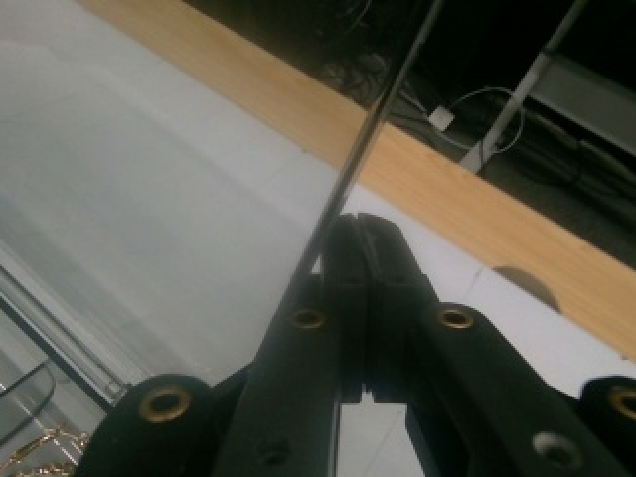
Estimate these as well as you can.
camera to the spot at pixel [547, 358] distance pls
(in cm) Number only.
20.1
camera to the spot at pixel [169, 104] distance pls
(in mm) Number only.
261
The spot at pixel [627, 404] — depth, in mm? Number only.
55
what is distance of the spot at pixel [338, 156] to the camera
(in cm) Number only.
29.4
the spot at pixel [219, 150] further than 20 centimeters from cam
Yes
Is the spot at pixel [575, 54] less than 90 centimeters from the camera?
No
